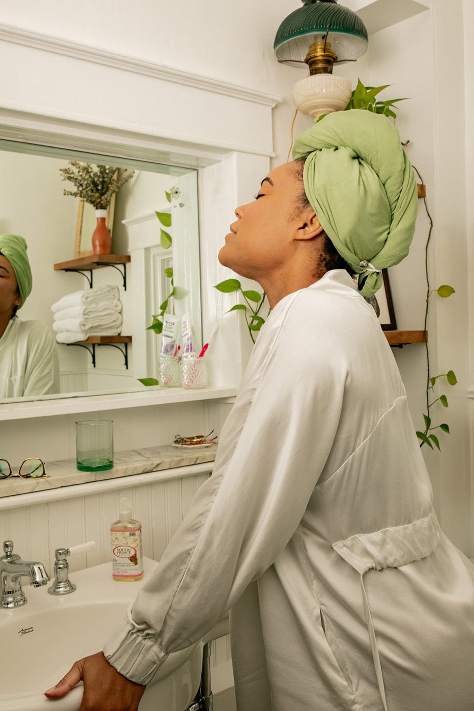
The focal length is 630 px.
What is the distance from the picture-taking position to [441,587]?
90 centimetres

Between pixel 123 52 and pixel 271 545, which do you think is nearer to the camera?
pixel 271 545

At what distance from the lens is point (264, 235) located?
3.56 ft

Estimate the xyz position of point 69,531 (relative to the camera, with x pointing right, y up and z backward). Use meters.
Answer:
(-0.38, -0.39, -1.40)

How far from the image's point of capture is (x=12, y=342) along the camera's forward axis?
55.3 inches

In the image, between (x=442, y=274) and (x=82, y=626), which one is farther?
(x=442, y=274)

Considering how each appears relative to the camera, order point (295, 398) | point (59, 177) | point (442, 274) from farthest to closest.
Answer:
point (442, 274) → point (59, 177) → point (295, 398)

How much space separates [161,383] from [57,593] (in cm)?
57

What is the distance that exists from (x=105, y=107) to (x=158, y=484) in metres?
0.88

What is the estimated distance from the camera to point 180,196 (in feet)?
5.57

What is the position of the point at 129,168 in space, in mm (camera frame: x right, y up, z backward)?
(-273, 471, -1584)

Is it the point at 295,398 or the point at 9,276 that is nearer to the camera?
the point at 295,398

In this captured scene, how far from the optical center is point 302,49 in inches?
65.6

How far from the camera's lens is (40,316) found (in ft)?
4.74

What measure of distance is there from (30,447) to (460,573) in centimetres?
94

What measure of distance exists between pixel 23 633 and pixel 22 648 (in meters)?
0.03

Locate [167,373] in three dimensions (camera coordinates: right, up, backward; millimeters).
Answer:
(-183, -48, -1651)

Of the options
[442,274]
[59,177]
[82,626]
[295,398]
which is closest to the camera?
[295,398]

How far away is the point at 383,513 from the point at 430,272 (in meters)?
1.20

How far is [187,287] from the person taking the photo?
1.71m

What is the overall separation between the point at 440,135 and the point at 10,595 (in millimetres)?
1711

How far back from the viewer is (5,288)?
1.40m

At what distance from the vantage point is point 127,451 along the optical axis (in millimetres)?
1575
